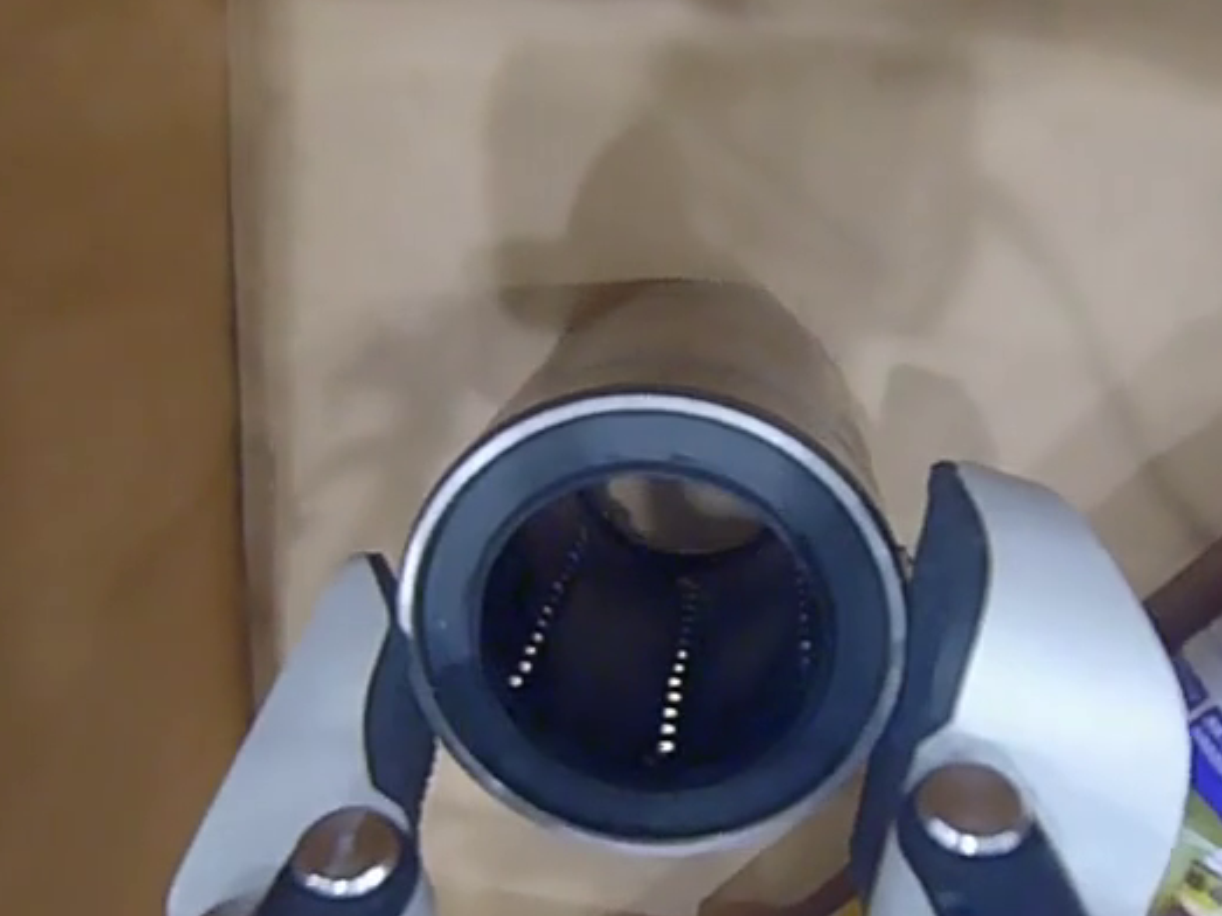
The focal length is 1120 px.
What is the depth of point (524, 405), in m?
0.104
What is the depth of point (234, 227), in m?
0.170
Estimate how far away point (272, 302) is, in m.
0.174
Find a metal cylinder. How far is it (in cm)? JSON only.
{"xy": [653, 790], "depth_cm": 11.5}
